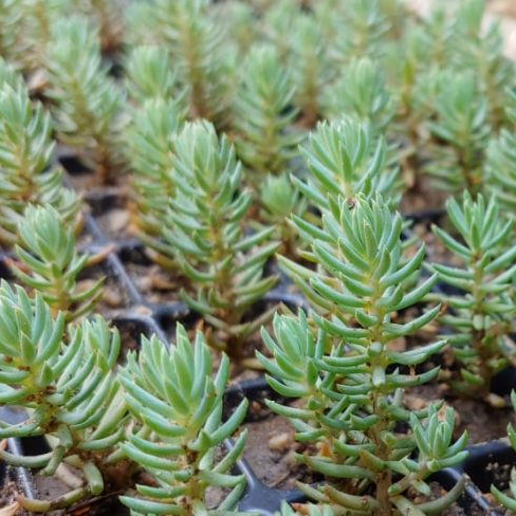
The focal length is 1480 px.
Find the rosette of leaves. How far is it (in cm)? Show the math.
Location: (364, 367)
Edge pixels: (343, 202), (382, 512)
Size in the image = sqrt((382 - 343)^2 + (512 - 202)^2) = 312 px
Physical size: about 8.3 cm
Distance from the camera = focal length * physical size / size in the image = 1480 * 8.3 / 312 = 39.4 cm
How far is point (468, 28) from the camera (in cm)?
58.4
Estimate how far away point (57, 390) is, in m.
0.39
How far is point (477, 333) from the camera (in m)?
0.44
